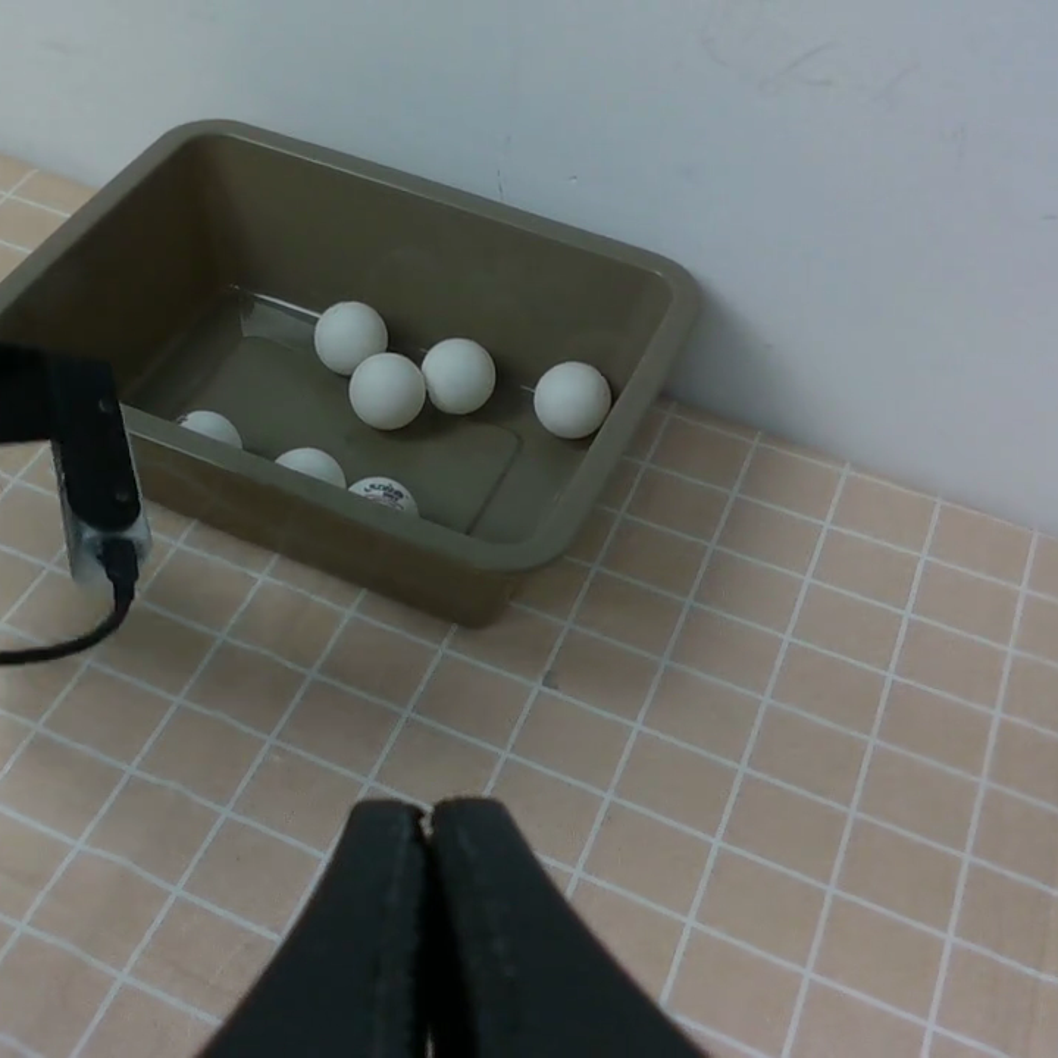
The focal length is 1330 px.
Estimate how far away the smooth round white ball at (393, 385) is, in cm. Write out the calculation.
Physical size ≈ 3.9 cm
Opposite edges: (361, 418), (414, 365)
Size in pixels = √((414 - 361)² + (418 - 365)²) = 75 px
Distance from the camera = focal length · physical size / size in pixels = 1330 · 3.9 / 75 = 69.2 cm
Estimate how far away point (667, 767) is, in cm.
58.6
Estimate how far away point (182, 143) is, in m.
0.731
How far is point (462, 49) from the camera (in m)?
0.653
